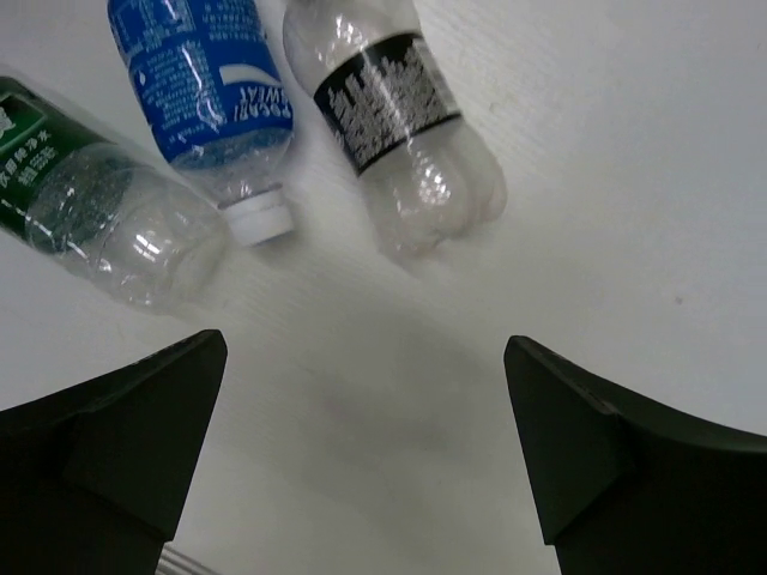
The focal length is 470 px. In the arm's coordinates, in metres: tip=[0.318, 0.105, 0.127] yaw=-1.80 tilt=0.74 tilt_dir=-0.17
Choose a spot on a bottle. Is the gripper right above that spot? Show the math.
Bottle: pixel (209, 90)
Spot straight below the gripper: (383, 293)
Offset right in the image ≈ -0.069 m
Offset up in the image ≈ 0.092 m
Image right, in the arm's axes = (cos(yaw), sin(yaw)) = (cos(-1.80), sin(-1.80)) = (-0.227, -0.974)
Image up, in the arm's axes = (-sin(yaw), cos(yaw)) = (0.974, -0.227)
Move = offset right × image right + offset up × image up = -0.069 × (-0.227, -0.974) + 0.092 × (0.974, -0.227) = (0.105, 0.046) m
New position = tip + move = (0.318, 0.105) + (0.105, 0.046) = (0.423, 0.151) m
Distance to move = √(0.105² + 0.046²) = 0.115 m
Lined up (within 0.02 m)? 0.115 ≥ 0.02, so no
